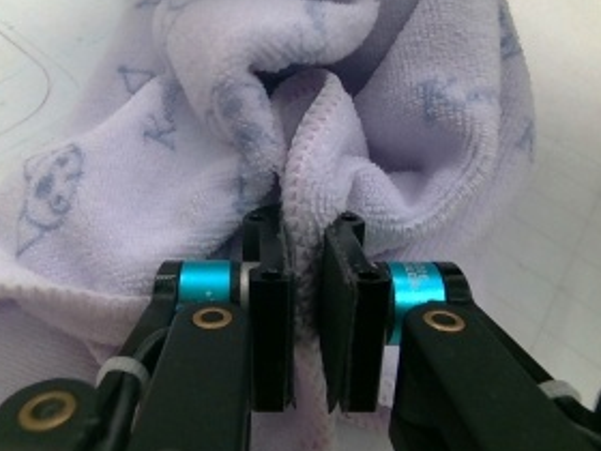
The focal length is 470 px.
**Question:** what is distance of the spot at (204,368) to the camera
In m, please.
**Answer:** 0.058 meters.

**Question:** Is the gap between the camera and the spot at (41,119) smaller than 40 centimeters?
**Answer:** Yes.

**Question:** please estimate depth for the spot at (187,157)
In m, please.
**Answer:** About 0.103 meters from the camera.

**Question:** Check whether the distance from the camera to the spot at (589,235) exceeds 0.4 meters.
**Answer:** No.

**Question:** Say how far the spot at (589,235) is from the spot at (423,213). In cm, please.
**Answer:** Approximately 11.3 centimeters.

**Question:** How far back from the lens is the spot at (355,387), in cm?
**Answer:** I'd estimate 8.0 centimeters.

